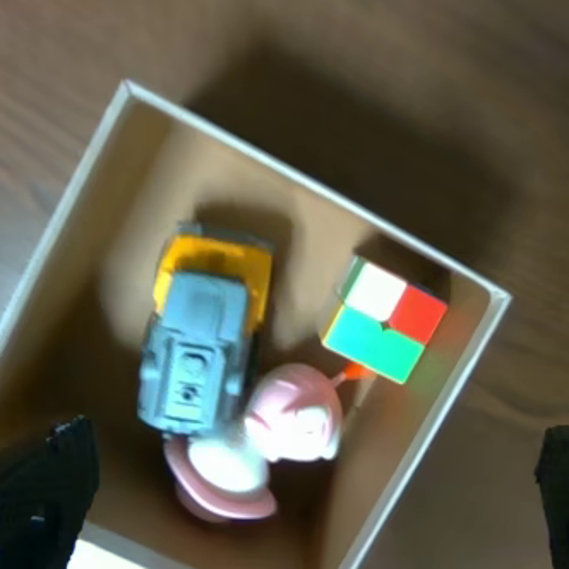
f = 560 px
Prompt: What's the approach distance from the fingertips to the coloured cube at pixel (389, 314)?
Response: 0.179m along the approach axis.

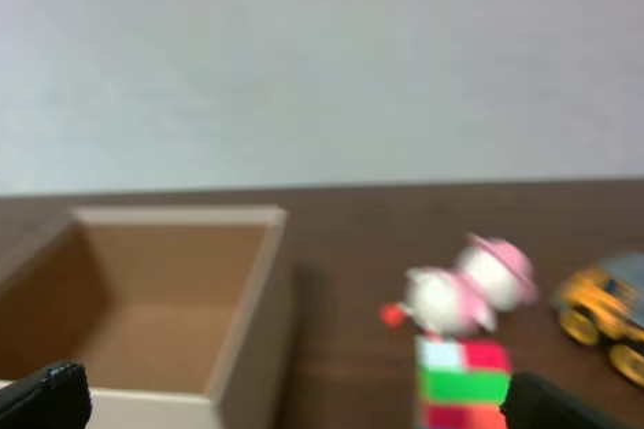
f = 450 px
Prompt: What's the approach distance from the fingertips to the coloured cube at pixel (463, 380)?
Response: 0.126m along the approach axis.

